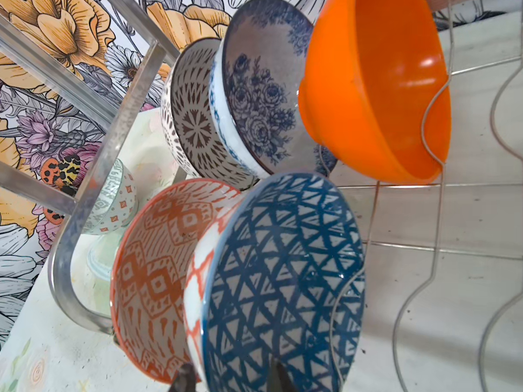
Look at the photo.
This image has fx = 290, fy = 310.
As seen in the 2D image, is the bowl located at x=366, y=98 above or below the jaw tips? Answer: above
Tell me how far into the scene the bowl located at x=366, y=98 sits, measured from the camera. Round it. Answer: 12 centimeters
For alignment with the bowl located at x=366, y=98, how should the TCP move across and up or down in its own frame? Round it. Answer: 6 centimeters right, 7 centimeters up
